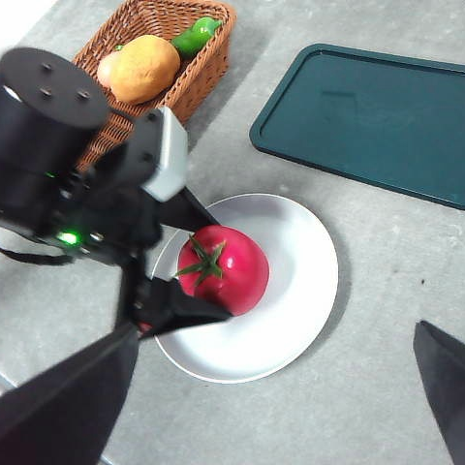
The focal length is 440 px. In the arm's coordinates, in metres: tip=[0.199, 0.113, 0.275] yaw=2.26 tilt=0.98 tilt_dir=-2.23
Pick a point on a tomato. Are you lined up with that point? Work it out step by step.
Tomato: at (222, 263)
Where the gripper would land if lowered vertically: (382, 447)
Offset right in the image ≈ -0.101 m
Offset up in the image ≈ 0.126 m
Image right, in the arm's axes = (cos(yaw), sin(yaw)) = (cos(2.26), sin(2.26)) = (-0.636, 0.772)
Image up, in the arm's axes = (-sin(yaw), cos(yaw)) = (-0.772, -0.636)
Move = offset right × image right + offset up × image up = -0.101 × (-0.636, 0.772) + 0.126 × (-0.772, -0.636) = (-0.033, -0.158) m
New position = tip + move = (0.199, 0.113) + (-0.033, -0.158) = (0.166, -0.045) m
Length of the move = √((-0.033)² + (-0.158)²) = 0.161 m
Lined up (within 0.02 m)? 0.161 ≥ 0.02, so no
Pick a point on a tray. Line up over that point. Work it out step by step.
Tray: at (426, 130)
Where the gripper would land if lowered vertically: (382, 447)
Offset right in the image ≈ 0.081 m
Offset up in the image ≈ 0.283 m
Image right, in the arm's axes = (cos(yaw), sin(yaw)) = (cos(2.26), sin(2.26)) = (-0.636, 0.772)
Image up, in the arm's axes = (-sin(yaw), cos(yaw)) = (-0.772, -0.636)
Move = offset right × image right + offset up × image up = 0.081 × (-0.636, 0.772) + 0.283 × (-0.772, -0.636) = (-0.270, -0.117) m
New position = tip + move = (0.199, 0.113) + (-0.270, -0.117) = (-0.071, -0.004) m
Length of the move = √((-0.270)² + (-0.117)²) = 0.294 m
Lined up before the move (within 0.02 m)? 0.294 ≥ 0.02, so no
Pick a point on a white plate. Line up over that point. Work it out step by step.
White plate: at (241, 349)
Where the gripper would land if lowered vertically: (382, 447)
Offset right in the image ≈ -0.111 m
Offset up in the image ≈ 0.080 m
Image right, in the arm's axes = (cos(yaw), sin(yaw)) = (cos(2.26), sin(2.26)) = (-0.636, 0.772)
Image up, in the arm's axes = (-sin(yaw), cos(yaw)) = (-0.772, -0.636)
Move = offset right × image right + offset up × image up = -0.111 × (-0.636, 0.772) + 0.080 × (-0.772, -0.636) = (0.009, -0.137) m
New position = tip + move = (0.199, 0.113) + (0.009, -0.137) = (0.208, -0.024) m
Length of the move = √(0.009² + (-0.137)²) = 0.137 m
Lined up before the move (within 0.02 m)? 0.137 ≥ 0.02, so no
